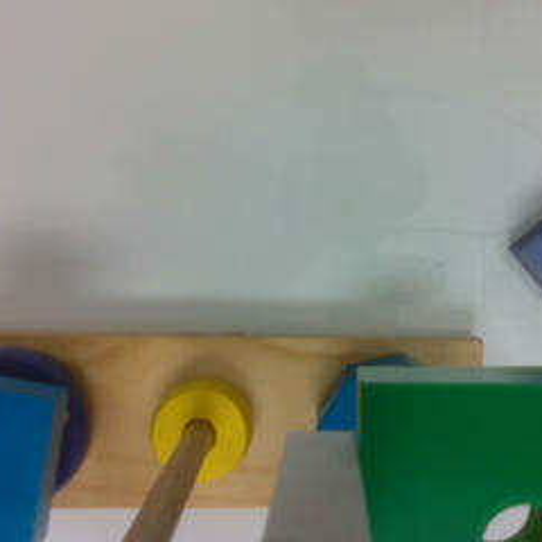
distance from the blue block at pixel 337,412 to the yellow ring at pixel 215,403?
5.8 centimetres.

